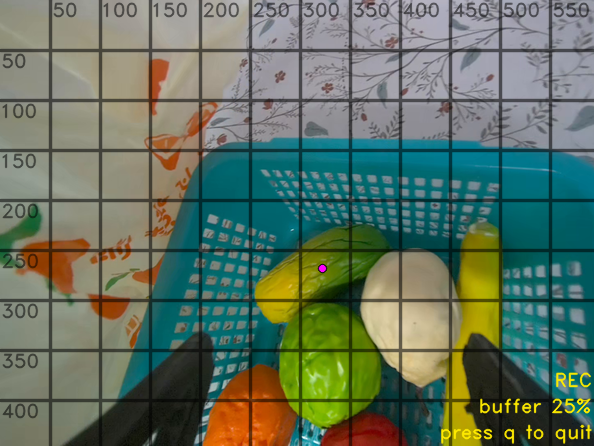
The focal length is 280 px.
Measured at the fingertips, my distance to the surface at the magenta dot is 12.8cm.
